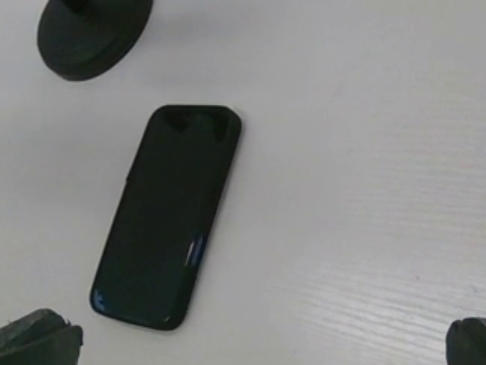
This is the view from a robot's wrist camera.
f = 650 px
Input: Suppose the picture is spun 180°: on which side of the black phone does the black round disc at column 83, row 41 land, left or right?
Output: Right.
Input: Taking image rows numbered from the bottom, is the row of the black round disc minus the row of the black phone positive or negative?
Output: Positive.
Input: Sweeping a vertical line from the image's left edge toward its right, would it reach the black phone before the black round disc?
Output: No.
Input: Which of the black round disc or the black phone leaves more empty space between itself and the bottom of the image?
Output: The black round disc.
